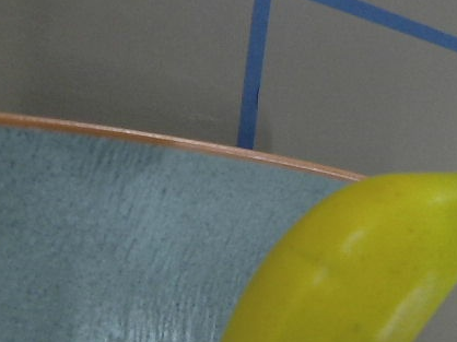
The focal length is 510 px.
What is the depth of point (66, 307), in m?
0.19
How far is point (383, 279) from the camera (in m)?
0.16
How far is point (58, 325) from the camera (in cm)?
18.9
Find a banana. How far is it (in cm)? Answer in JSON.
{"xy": [338, 301], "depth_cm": 15.3}
